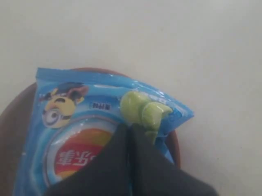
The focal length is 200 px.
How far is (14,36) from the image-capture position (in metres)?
0.23

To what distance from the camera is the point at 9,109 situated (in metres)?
0.17

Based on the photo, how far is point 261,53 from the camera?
22.4cm

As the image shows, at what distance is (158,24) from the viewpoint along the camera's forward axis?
0.772ft

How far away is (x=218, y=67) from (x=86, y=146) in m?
0.16

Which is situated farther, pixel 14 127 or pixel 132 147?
pixel 14 127

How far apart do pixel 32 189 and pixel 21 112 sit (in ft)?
0.25

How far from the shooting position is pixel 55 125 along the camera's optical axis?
123 mm

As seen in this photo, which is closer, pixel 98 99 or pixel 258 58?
pixel 98 99

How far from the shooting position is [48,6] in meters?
0.24

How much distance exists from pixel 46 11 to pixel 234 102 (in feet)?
0.76

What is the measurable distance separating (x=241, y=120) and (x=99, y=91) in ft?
0.47

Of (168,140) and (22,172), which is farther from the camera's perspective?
(168,140)

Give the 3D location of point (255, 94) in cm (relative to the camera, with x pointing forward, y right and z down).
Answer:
(20.5, 12.6, 0.6)

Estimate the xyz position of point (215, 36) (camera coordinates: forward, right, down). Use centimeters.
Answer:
(23.0, 9.7, -5.9)

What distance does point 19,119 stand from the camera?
16.9 cm

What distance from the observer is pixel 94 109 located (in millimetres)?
126
